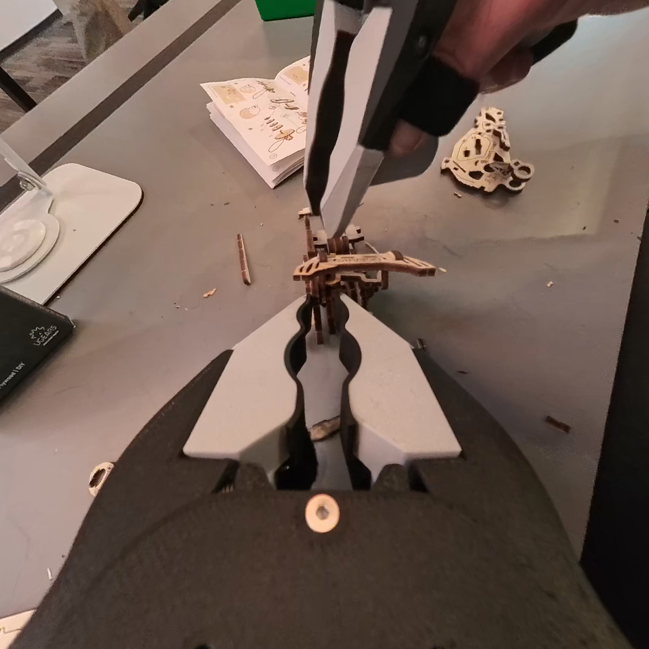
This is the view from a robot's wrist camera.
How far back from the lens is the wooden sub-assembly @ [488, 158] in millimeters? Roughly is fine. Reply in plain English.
Close to 208 mm.

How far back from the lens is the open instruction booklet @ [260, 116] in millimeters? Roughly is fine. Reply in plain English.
Close to 266 mm.

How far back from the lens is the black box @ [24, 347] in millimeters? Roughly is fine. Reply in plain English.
Close to 195 mm.

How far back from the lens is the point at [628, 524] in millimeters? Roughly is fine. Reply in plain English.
Close to 117 mm.

